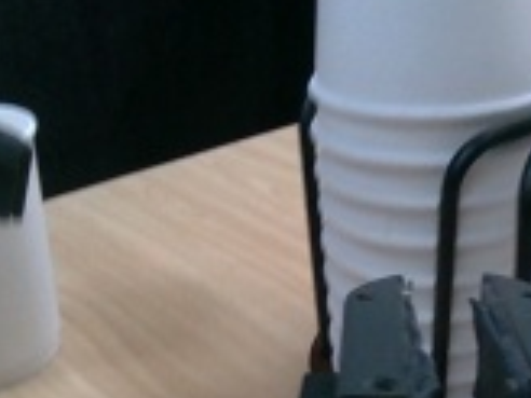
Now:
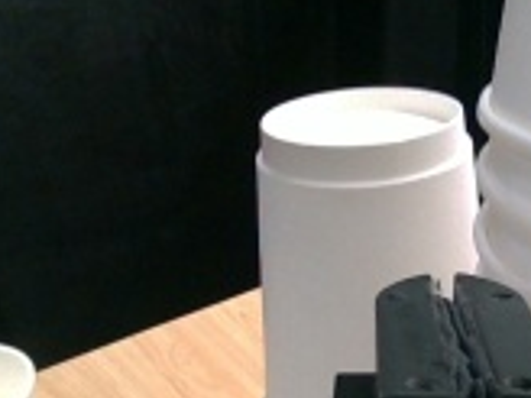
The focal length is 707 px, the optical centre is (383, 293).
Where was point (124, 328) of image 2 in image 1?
hidden
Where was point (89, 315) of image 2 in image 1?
hidden
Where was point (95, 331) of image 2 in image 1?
hidden
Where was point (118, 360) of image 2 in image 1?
[90, 202]
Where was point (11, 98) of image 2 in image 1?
out of view
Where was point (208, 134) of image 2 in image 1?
[141, 55]
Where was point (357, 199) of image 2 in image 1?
out of view
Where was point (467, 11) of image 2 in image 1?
out of view
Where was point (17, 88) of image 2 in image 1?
out of view
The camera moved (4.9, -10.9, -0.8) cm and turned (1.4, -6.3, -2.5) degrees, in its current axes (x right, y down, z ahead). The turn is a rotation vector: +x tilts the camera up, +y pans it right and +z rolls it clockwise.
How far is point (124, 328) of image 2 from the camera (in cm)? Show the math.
In image 1: hidden, so can't triangulate
Estimated depth ≈ 131.2 cm
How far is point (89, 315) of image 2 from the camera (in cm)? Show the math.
In image 1: hidden, so can't triangulate
Estimated depth ≈ 126.5 cm
